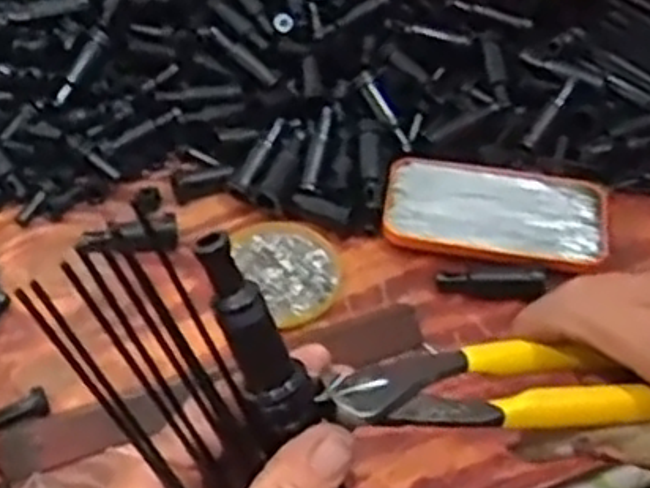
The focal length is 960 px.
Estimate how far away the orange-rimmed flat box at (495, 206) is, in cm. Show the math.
Edge pixels: (383, 203), (609, 235)
True span ≈ 15.6 cm
Span in the image = √((609 - 383)² + (235 - 203)²) = 228 px
Distance from the camera = focal length × true span / span in the image = 960 × 15.6 / 228 = 65.7 cm
